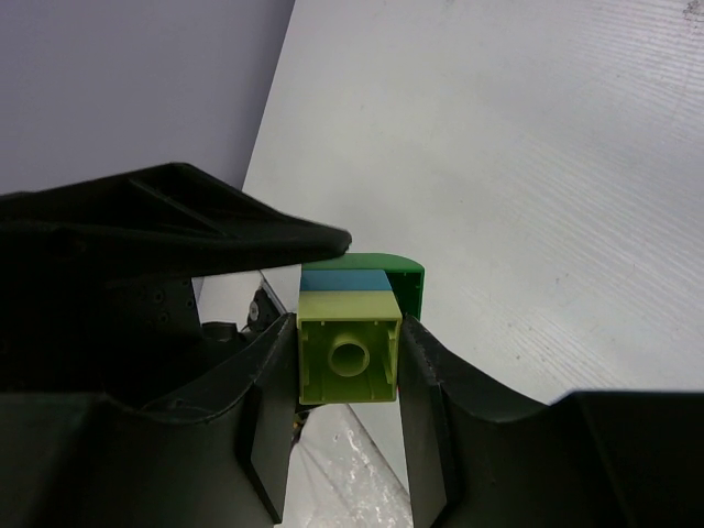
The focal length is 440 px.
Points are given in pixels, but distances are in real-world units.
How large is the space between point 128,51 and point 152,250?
1.863 ft

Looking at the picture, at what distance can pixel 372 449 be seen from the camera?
0.463 meters

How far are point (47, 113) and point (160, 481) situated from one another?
66.5 cm

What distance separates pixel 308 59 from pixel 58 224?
1.695ft

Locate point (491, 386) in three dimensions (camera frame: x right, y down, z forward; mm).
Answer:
(27, 24, 82)

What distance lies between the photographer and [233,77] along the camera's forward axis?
0.648m

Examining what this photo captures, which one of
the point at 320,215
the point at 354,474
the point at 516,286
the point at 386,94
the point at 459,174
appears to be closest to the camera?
the point at 516,286

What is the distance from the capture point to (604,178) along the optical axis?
0.933 feet

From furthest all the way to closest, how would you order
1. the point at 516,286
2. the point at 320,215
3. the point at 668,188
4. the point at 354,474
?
1. the point at 320,215
2. the point at 354,474
3. the point at 516,286
4. the point at 668,188

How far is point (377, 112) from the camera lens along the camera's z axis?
457mm

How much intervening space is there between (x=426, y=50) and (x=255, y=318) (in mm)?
440

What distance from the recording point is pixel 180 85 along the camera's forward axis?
61.8 cm

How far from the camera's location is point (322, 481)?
53.3cm

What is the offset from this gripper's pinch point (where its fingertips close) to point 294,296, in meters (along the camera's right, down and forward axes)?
(-0.073, 0.025, 0.437)

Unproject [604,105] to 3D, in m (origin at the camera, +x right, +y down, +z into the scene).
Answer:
(0.170, -0.104, 0.285)

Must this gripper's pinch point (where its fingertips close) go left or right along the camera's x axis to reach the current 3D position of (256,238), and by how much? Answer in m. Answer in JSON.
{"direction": "left", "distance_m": 0.028}

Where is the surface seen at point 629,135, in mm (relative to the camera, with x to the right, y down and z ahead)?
(179, -81, 273)

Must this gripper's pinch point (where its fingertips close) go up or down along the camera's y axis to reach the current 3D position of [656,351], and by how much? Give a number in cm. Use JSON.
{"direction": "down", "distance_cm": 3.4}

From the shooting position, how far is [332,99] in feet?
1.711

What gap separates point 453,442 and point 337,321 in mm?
70

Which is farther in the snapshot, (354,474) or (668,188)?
(354,474)

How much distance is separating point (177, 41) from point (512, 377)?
0.586 m

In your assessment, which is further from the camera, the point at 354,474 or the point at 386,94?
the point at 354,474

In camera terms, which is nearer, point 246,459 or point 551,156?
point 246,459

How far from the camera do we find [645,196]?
0.266 m

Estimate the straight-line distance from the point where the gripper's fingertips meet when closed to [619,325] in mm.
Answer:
218

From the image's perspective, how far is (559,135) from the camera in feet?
1.011
